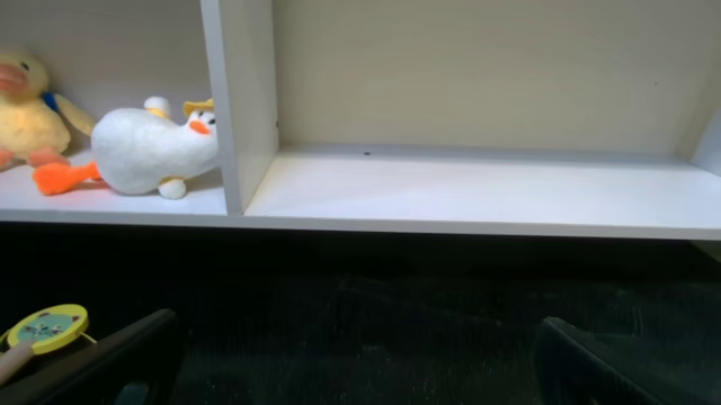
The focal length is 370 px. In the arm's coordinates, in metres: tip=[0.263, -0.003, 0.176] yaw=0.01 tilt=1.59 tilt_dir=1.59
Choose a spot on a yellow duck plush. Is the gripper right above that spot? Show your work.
Yellow duck plush: pixel (34, 129)
Where the gripper would land: below the picture
Offset right in the picture ≈ -0.342 m
Offset up in the picture ≈ 0.290 m
Picture right, in the arm's axes = (cos(yaw), sin(yaw)) = (cos(0.01), sin(0.01)) = (1.000, 0.010)
Picture up, in the arm's axes = (-sin(yaw), cos(yaw)) = (-0.010, 1.000)
Move = offset right · picture right + offset up · picture up = -0.342 · (1.000, 0.010) + 0.290 · (-0.010, 1.000) = (-0.345, 0.287) m
Goal = tip + move = (0.263, -0.003) + (-0.345, 0.287) = (-0.082, 0.284) m
Length of the move = √((-0.345)² + 0.287²) = 0.449 m
Lined up (within 0.02 m)? 0.449 ≥ 0.02, so no
